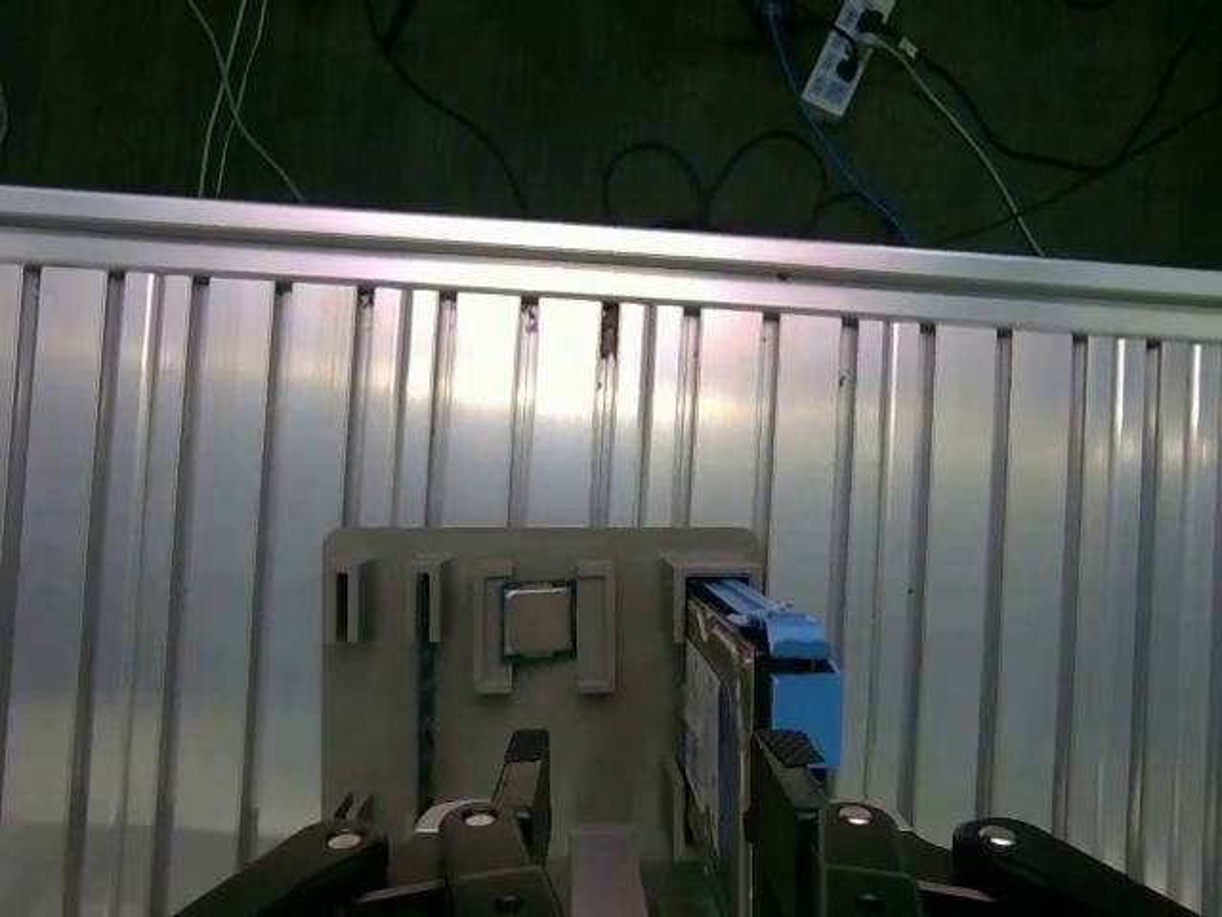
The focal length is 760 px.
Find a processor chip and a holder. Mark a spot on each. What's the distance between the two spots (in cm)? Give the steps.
Processor chip: pixel (537, 619), depth ≈ 35.0 cm
Holder: pixel (380, 726), depth ≈ 35.4 cm
Difference in the image plane ≈ 9.0 cm
Depth difference = 35.4 − 35.0 = 0.4 cm
Straight-line distance = √(difference in the image plane² + depth difference²) = √(9.0² + 0.4²) = 9.0 cm
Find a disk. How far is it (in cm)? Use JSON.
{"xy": [737, 707], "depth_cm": 22.9}
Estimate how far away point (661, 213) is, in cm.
122.3
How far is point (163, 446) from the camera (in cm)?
36.3
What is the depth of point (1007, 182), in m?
1.256
